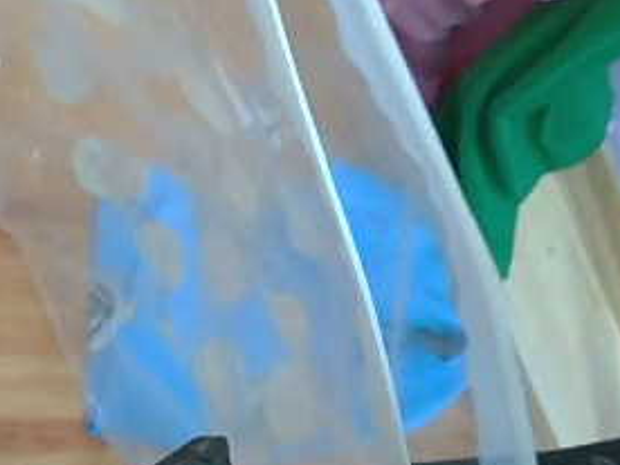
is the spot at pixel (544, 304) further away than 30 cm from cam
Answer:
Yes
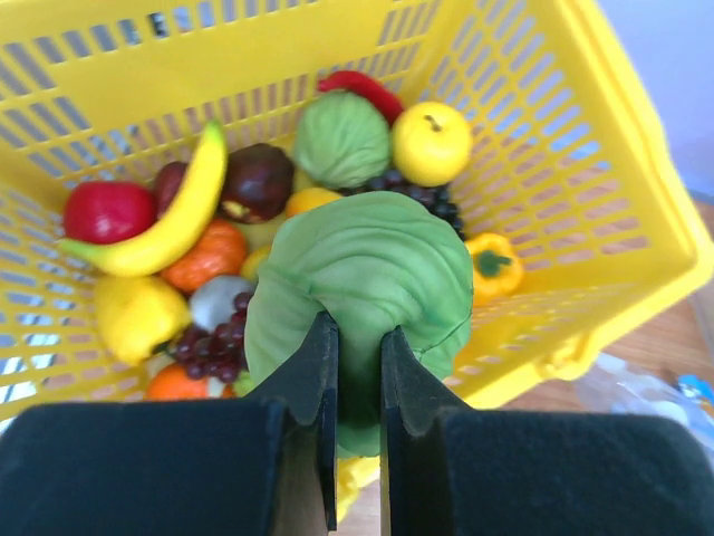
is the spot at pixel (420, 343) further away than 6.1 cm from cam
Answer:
Yes
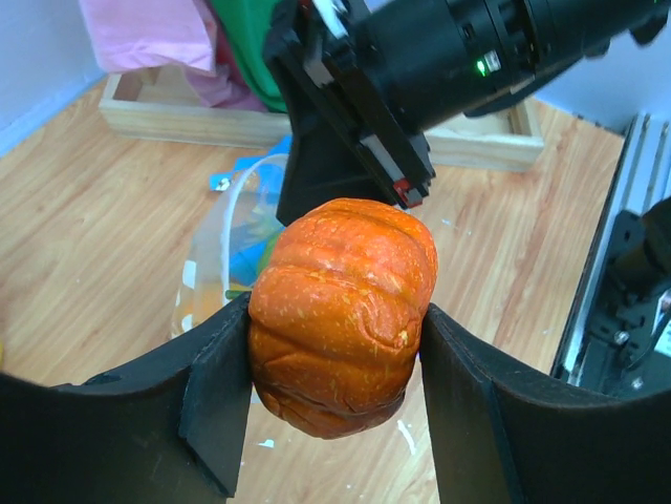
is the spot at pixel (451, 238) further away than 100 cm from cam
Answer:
No
